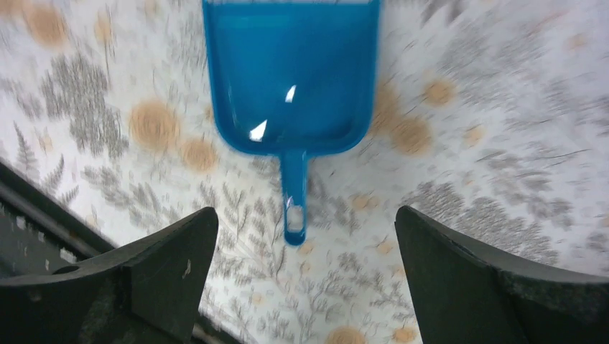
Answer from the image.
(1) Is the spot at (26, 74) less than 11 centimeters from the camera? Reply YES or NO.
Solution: NO
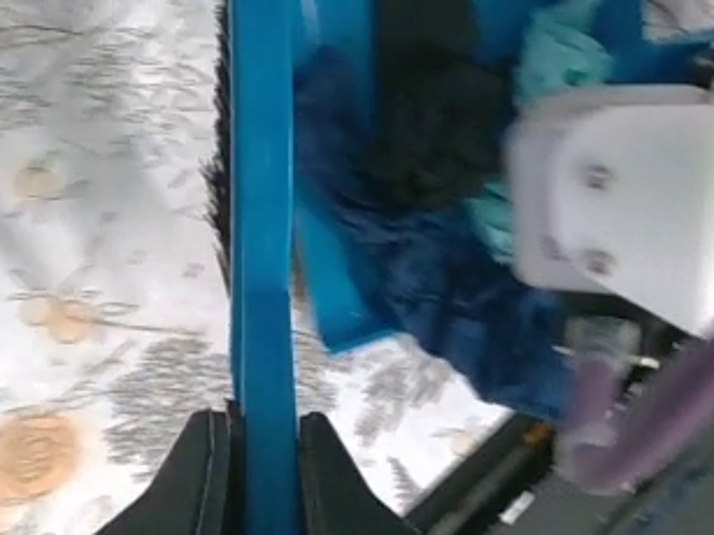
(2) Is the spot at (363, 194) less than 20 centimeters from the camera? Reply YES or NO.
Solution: NO
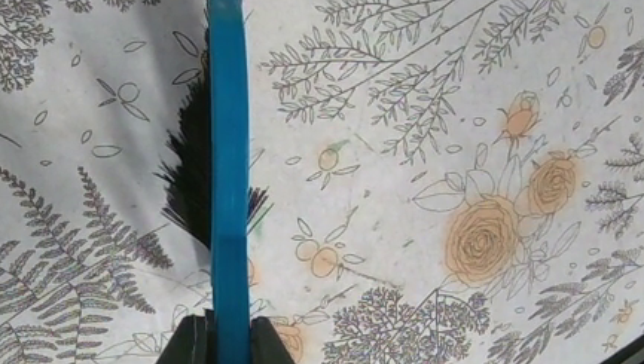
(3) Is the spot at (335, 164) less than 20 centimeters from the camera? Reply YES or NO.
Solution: NO
